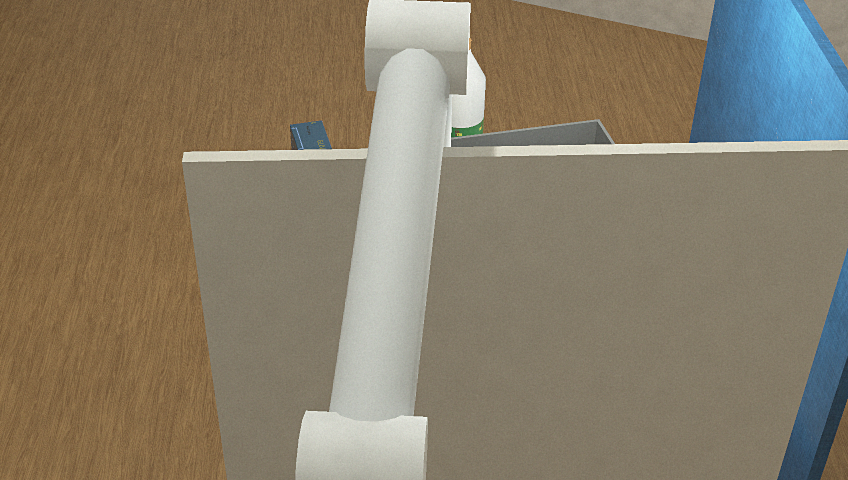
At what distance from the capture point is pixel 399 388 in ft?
3.533

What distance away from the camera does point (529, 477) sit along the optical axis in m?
1.691

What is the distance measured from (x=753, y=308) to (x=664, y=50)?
125.10 inches

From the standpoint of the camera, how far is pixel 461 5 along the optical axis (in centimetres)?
128.1

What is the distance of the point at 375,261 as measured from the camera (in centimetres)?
113.4

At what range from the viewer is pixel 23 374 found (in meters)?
3.148

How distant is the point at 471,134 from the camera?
84.95 inches

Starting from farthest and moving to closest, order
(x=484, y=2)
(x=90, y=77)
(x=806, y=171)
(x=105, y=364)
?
(x=484, y=2)
(x=90, y=77)
(x=105, y=364)
(x=806, y=171)

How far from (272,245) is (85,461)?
1737 mm

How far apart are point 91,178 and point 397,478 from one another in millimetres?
3042

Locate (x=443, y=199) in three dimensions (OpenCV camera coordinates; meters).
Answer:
(0.023, -0.047, 1.372)

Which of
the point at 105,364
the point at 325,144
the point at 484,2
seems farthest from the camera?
the point at 484,2

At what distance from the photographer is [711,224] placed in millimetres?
1415

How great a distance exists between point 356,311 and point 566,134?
3.630 ft

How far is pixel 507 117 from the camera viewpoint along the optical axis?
4.155 m

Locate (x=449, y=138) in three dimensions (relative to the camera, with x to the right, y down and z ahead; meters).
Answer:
(0.030, -0.119, 1.387)

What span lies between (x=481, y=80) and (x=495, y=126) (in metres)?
2.008

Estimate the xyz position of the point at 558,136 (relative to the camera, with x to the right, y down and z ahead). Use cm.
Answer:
(24.3, -18.7, 213.9)

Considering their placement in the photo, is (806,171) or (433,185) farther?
(806,171)

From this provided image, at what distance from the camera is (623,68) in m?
4.426

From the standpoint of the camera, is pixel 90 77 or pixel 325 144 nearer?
pixel 325 144

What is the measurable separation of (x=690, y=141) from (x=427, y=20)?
1.167m
